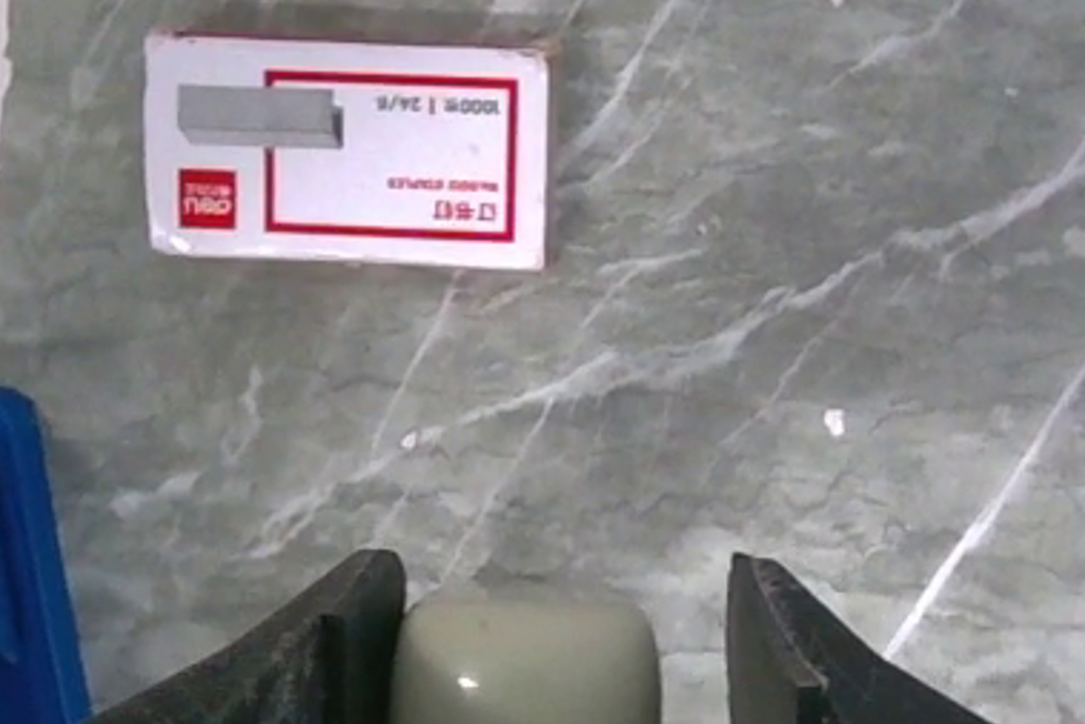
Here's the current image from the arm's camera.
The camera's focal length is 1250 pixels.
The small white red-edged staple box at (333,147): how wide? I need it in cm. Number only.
3.5
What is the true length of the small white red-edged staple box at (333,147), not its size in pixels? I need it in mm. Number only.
68
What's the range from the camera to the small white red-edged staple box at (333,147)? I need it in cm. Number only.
20.9
